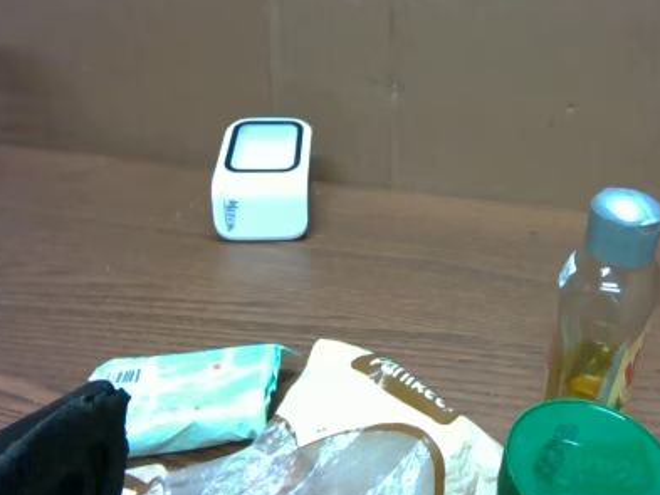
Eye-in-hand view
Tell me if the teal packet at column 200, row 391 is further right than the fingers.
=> No
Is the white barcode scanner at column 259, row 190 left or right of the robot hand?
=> Left
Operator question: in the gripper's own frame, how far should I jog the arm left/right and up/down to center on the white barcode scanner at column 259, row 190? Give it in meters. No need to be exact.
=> 0.15m left, then 0.12m down
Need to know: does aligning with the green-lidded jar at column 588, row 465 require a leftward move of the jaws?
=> No
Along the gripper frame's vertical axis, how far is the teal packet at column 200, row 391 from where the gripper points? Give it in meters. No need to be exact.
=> 0.15m down
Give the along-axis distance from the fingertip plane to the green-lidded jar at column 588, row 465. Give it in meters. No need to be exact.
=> 0.08m
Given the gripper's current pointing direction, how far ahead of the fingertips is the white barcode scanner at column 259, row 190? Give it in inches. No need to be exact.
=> 16in
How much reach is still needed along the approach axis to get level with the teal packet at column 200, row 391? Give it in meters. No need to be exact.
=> 0.17m
